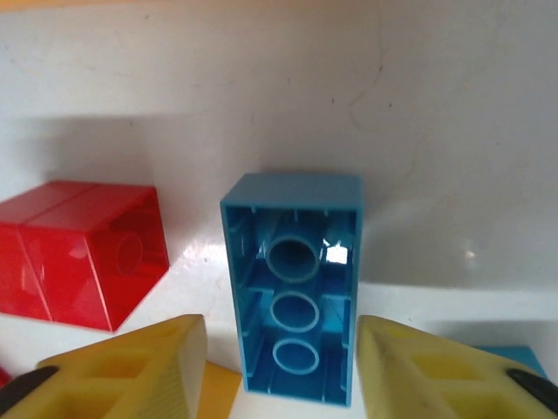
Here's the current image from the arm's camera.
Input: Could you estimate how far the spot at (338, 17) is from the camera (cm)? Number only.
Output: 7.7
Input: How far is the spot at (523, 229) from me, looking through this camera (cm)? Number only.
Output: 8.8
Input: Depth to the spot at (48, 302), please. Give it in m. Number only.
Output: 0.092
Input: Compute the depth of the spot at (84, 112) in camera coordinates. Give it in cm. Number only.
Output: 10.0
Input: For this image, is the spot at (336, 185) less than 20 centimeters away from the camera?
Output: Yes.
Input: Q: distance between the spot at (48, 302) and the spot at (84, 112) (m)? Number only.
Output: 0.055
